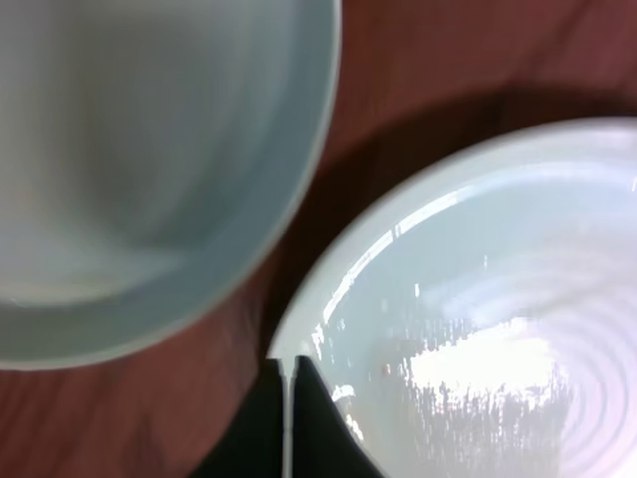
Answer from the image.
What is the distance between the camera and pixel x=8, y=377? 14.6 centimeters
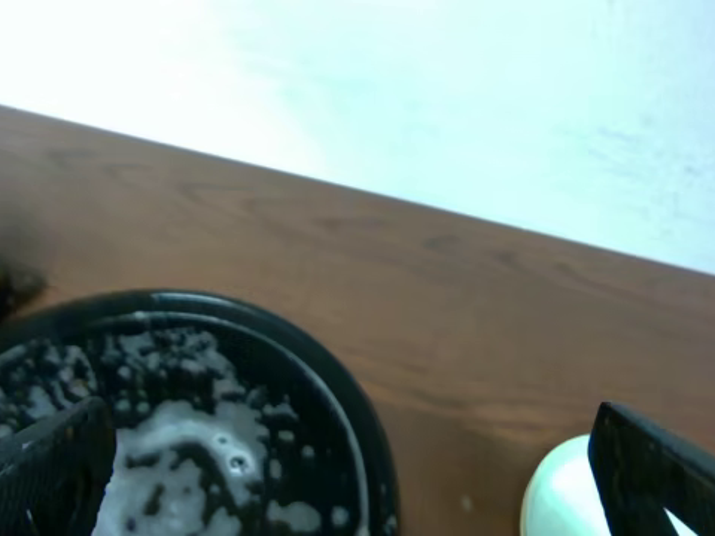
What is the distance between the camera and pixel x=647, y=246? 65.0 centimeters
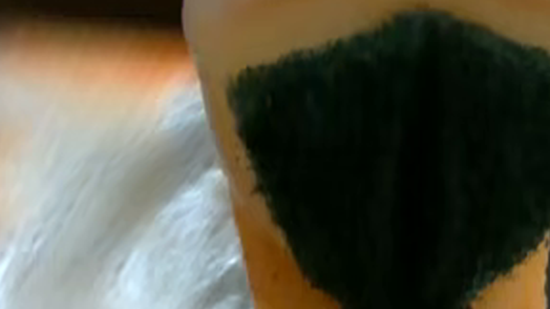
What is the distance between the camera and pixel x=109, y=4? 19.7 centimeters
